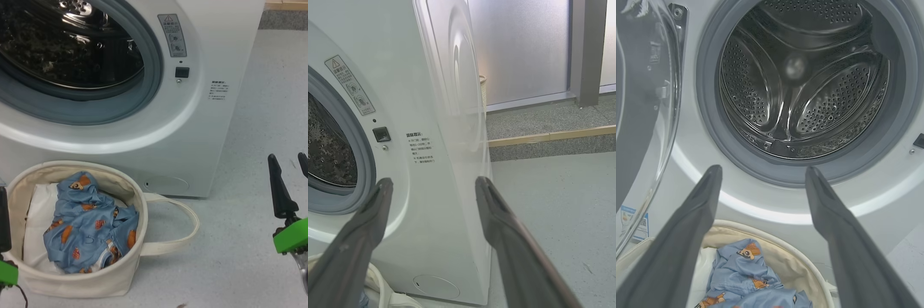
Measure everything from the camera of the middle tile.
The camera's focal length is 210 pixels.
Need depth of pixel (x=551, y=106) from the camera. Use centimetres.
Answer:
105.6 centimetres.
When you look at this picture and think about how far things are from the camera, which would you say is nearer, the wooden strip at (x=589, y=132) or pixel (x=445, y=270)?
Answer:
Pixel (x=445, y=270).
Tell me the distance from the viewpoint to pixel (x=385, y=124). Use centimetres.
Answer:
27.1 centimetres.
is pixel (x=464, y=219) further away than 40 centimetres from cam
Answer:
No.
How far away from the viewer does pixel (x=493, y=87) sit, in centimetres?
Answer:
110.4 centimetres.
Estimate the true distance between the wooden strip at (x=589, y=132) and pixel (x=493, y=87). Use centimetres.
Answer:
48.3 centimetres.
